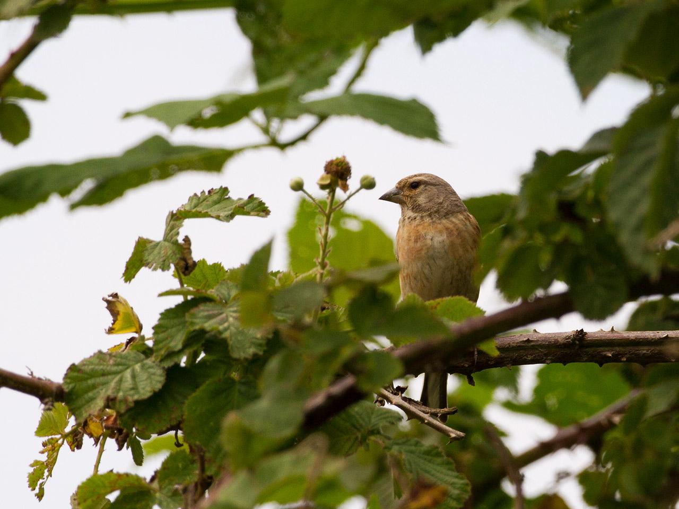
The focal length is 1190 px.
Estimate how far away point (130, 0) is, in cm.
62.0
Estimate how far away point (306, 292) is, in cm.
55.4
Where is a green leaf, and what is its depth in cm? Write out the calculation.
Position in the image: (216, 106)
Endpoints: (124, 117), (288, 91)
Span in the image = √((288 − 124)² + (117 − 91)²) = 166 px
True span ≈ 8.0 cm
Distance = focal length × true span / span in the image = 1190 × 8.0 / 166 = 57.3 cm
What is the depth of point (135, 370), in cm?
72.8
